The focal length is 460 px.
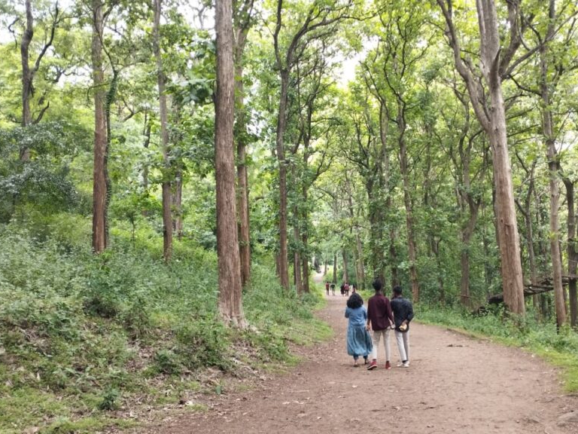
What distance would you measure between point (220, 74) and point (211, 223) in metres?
16.7

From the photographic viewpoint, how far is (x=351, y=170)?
123 ft

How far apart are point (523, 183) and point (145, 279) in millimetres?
19618

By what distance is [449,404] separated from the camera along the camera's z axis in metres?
6.22

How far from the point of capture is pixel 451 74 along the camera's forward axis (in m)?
22.8

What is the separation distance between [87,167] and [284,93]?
8981 millimetres

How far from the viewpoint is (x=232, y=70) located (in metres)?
10.0

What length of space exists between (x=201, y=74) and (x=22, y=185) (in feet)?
30.0

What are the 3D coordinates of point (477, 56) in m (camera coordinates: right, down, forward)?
(7.52, -6.38, 18.18)

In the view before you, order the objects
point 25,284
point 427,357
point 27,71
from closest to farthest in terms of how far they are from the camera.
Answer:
point 25,284
point 427,357
point 27,71

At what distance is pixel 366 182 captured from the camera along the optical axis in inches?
1207

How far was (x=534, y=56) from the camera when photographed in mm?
17390

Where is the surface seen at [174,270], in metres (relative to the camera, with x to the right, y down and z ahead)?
(-3.77, 1.75, 15.07)

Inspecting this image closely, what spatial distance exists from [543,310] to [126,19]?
3195 cm

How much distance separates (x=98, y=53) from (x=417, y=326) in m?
16.0

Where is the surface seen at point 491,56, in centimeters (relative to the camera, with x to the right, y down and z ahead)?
(593, -471, 1337)

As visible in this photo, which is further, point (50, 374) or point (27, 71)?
point (27, 71)

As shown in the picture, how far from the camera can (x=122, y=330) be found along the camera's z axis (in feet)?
25.3

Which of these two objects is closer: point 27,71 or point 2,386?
point 2,386

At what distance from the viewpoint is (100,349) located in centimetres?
672

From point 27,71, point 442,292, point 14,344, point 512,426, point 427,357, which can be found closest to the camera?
point 512,426

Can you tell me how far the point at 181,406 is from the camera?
20.4 feet

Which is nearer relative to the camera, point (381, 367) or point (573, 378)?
point (573, 378)
